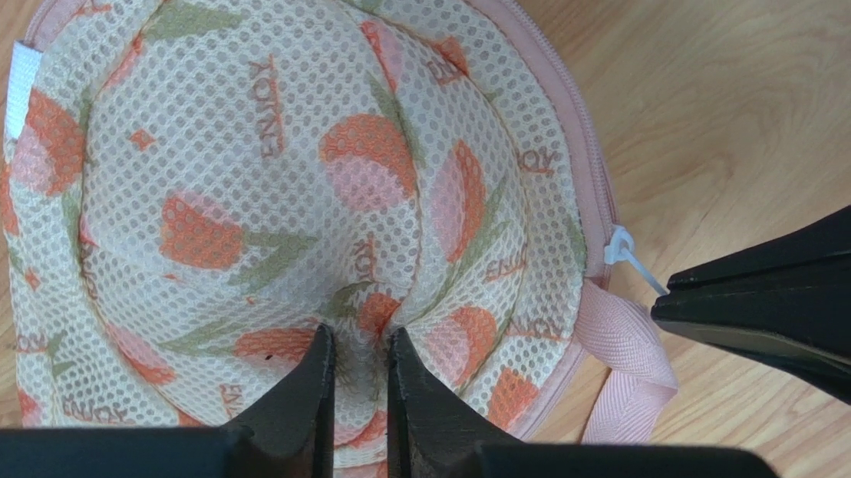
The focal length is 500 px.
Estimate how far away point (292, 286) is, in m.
0.130
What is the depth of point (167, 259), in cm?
12.5
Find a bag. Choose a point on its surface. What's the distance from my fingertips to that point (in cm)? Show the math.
Where the fingertips would meet: at (364, 342), depth ≈ 14.9 cm
Bag: at (303, 163), depth ≈ 12.3 cm
Forward = object depth - fingertip depth = 12.3 - 14.9 = -2.6 cm
Right of the fingertips ≈ -1.5 cm
Down from the fingertips ≈ -4.7 cm
Straight-line distance = √(forward² + right² + down²) = √((-2.6)² + (-1.5)² + (-4.7)²) = 5.6 cm
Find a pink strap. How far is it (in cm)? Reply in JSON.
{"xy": [617, 336], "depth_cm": 13.8}
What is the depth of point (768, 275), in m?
0.093
